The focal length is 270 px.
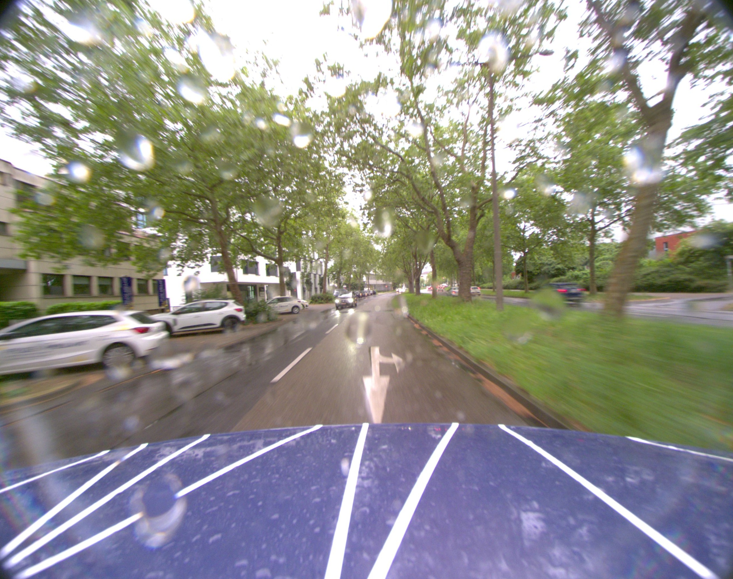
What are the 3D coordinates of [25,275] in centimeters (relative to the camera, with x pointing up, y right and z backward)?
(79, -1931, -1500)

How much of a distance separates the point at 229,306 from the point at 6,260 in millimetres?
14054

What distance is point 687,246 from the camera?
23.7m

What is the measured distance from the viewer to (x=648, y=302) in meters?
17.3

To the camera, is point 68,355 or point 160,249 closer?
point 68,355

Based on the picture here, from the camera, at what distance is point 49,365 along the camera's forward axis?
5909mm

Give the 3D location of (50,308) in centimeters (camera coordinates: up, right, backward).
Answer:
(-112, -1842, -1547)

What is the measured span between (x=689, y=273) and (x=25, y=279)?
4649cm

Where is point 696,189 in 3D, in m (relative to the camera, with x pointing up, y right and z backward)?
(6.40, 21.18, -17.07)

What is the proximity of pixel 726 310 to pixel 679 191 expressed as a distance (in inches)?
378

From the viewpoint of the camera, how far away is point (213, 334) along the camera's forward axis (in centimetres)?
1240

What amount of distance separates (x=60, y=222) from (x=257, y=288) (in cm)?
3746

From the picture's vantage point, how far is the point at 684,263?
24.4 m

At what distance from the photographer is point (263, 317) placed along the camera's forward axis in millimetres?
15281

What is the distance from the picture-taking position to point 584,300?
1803cm

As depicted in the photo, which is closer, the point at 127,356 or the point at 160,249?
the point at 127,356

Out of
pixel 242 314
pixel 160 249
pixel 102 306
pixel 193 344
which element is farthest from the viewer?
pixel 102 306

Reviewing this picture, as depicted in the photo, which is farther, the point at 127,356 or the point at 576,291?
the point at 576,291

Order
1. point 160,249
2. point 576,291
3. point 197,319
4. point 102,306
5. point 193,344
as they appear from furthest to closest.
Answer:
point 576,291 → point 102,306 → point 160,249 → point 197,319 → point 193,344

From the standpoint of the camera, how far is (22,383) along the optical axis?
6.09 m

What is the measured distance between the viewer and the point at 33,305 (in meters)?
12.4

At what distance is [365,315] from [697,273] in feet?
90.1

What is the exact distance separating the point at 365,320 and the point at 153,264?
11546 millimetres
